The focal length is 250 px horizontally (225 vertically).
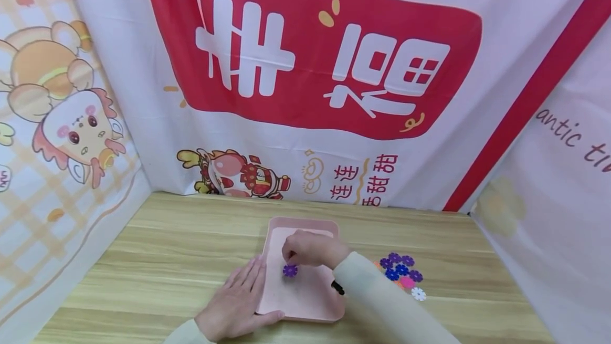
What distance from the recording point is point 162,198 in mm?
769

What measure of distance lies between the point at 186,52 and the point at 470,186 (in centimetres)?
84.1

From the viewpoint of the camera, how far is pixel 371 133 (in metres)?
0.655

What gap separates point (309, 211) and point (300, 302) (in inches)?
11.48

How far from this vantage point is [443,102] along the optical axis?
0.596m

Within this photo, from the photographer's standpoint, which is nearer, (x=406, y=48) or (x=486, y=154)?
(x=406, y=48)

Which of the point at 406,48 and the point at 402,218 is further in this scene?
the point at 402,218

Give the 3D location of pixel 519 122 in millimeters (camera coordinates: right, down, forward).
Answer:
(512, -131, 609)

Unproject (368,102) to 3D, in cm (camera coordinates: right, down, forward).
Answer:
(14.6, -18.0, 59.0)

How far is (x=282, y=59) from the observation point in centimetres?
52.6

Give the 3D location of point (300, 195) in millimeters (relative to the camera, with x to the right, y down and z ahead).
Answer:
(-16, 83, 794)

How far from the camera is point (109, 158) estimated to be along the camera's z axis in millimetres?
553

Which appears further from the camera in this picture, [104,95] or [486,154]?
[486,154]

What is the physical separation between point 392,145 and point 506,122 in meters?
0.271

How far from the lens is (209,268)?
0.600 metres

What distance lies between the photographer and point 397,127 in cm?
64.0

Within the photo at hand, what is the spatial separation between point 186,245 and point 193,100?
15.82 inches

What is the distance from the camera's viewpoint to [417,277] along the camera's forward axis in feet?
2.027

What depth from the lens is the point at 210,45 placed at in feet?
1.686

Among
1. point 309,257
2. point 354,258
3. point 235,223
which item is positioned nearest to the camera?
point 354,258

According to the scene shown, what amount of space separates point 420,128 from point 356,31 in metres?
0.303

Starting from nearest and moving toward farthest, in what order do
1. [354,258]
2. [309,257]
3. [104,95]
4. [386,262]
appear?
[354,258] → [309,257] → [104,95] → [386,262]

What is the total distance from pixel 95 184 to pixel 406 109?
2.300 ft
